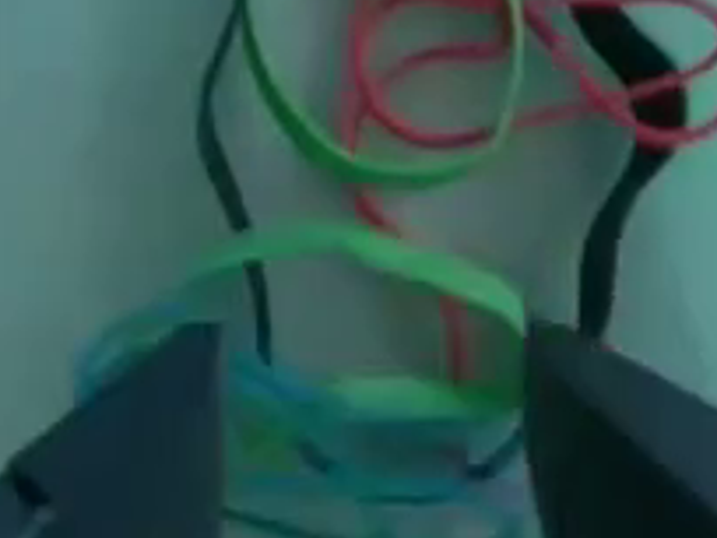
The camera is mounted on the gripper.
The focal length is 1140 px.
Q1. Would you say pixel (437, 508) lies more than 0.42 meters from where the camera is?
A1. No

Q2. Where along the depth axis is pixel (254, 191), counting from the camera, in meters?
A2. Approx. 0.195 meters

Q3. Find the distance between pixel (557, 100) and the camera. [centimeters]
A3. Approx. 20.9 centimeters

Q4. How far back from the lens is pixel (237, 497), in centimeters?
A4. Approx. 18.8 centimeters

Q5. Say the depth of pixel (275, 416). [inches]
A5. Approx. 7.3 inches

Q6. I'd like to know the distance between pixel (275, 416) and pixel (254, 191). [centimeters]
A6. Approx. 3.8 centimeters

